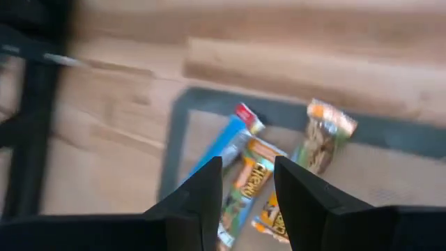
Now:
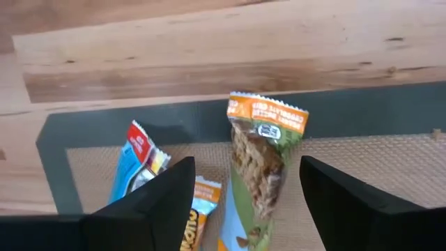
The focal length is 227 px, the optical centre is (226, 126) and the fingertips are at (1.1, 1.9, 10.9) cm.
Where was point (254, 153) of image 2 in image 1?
[318, 135]
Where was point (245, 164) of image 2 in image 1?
[311, 140]
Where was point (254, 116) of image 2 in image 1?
[323, 116]
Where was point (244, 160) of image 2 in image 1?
[311, 137]
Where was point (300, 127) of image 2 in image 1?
[350, 130]
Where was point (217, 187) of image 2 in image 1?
[283, 155]
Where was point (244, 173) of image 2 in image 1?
[309, 145]
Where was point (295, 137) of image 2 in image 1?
[345, 135]
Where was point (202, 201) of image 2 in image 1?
[269, 162]
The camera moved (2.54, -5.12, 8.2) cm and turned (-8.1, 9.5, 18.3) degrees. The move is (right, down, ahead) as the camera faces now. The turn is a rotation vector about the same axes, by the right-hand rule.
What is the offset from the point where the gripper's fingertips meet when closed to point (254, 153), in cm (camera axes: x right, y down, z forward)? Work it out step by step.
Match in image 1: (318, 135)
Lens distortion: small
Without the rotation = (318, 135) rotated by (8.1, -9.5, -18.3) degrees = (271, 81)
Shift in y = 81 - 153 = -72 px
Pixels from centre = 81 - 126 = -45 px
Depth = (focal length * move down - pixels from centre * move ahead) / shift = (227 * (-5.12) - (-45) * 8.2) / (-72) = (-1162.24 - (-369)) / (-72) = -793.24 / (-72) = 11.0 cm
Right of the camera = (x - centre x) * depth / focal length = (254 - 226) * 11.0 / 227 = 1.4 cm
Down from the camera = (y - centre y) * depth / focal length = (153 - 126) * 11.0 / 227 = 1.3 cm
From the fingertips = (right, down, depth) - fingertips = (1.4, 1.3, 11.0) - (1.1, 1.9, 10.9) = (0.3, -0.6, 0.1) cm
Is that point where the fingertips would close? yes
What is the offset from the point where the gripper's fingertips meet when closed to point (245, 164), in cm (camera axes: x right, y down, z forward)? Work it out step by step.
Match in image 1: (311, 140)
Lens distortion: small
Without the rotation = (311, 140) rotated by (8.1, -9.5, -18.3) degrees = (266, 88)
Shift in y = 88 - 164 = -76 px
Pixels from centre = 88 - 126 = -38 px
Depth = (focal length * move down - pixels from centre * move ahead) / shift = (227 * (-5.12) - (-38) * 8.2) / (-76) = (-1162.24 - (-311.6)) / (-76) = -850.64 / (-76) = 11.2 cm
Right of the camera = (x - centre x) * depth / focal length = (245 - 226) * 11.2 / 227 = 0.9 cm
Down from the camera = (y - centre y) * depth / focal length = (164 - 126) * 11.2 / 227 = 1.9 cm
From the fingertips = (right, down, depth) - fingertips = (0.9, 1.9, 11.2) - (1.1, 1.9, 10.9) = (-0.2, 0.0, 0.3) cm
Is that point where the fingertips would close? yes
